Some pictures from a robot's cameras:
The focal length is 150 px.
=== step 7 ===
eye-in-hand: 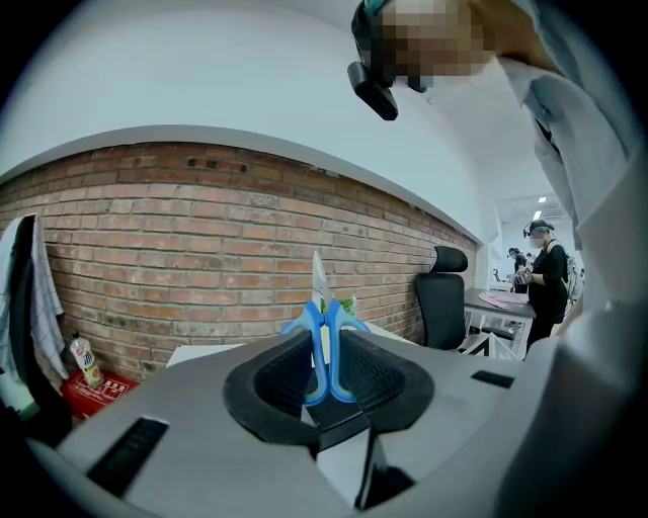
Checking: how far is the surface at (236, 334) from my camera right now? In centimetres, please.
48.7 centimetres
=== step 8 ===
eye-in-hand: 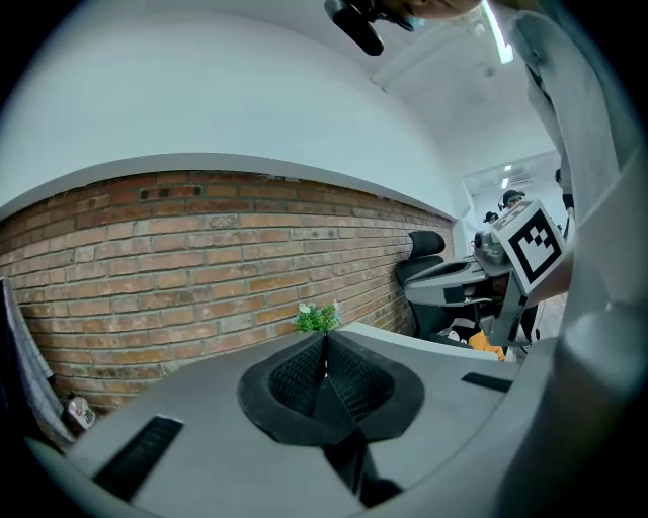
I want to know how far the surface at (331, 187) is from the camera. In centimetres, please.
76.6 centimetres
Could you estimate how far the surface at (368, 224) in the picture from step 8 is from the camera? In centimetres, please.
90.3 centimetres
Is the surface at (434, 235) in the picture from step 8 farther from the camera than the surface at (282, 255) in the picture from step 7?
Yes
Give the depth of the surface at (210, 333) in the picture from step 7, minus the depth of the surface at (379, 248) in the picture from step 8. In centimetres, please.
-49.4 centimetres
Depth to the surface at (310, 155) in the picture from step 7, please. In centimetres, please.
51.2 centimetres
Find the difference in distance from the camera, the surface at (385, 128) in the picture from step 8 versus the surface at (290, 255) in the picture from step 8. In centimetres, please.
31.3 centimetres
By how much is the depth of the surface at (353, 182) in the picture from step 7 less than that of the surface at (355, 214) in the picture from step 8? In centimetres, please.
12.3 centimetres
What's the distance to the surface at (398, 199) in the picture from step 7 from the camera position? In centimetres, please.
89.8 centimetres
